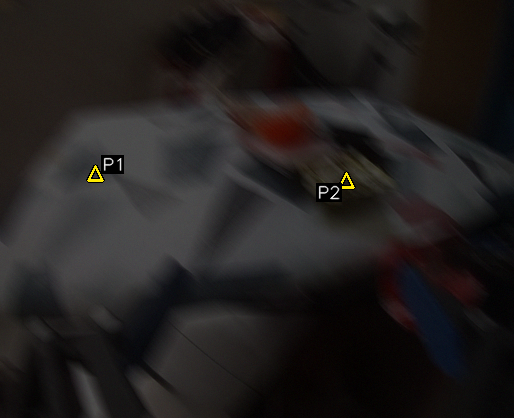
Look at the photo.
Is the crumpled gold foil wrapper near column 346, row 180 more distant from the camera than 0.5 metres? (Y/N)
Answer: N
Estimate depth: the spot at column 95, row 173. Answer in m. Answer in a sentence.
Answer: The spot at column 95, row 173 sits 0.37 metres from the camera.
